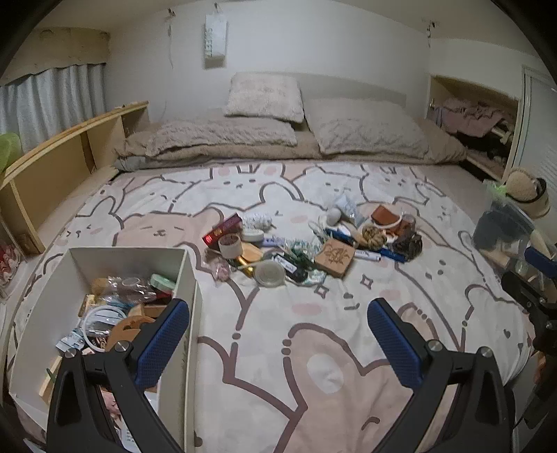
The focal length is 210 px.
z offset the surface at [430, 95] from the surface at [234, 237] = 59.8 centimetres
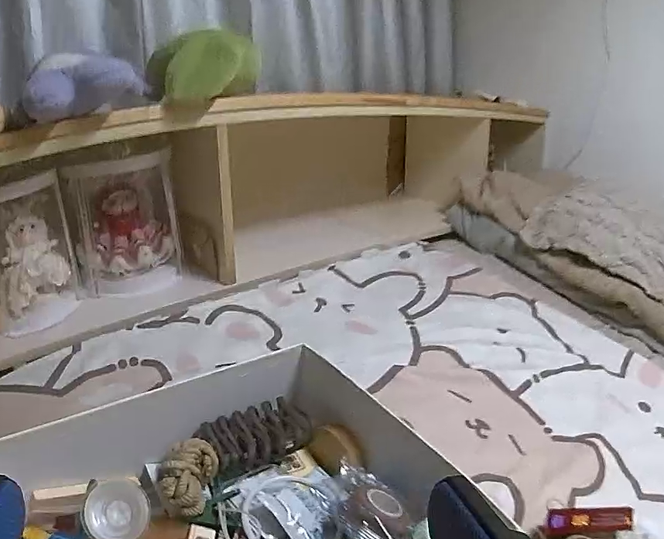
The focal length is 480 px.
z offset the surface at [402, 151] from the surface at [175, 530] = 95.0 centimetres
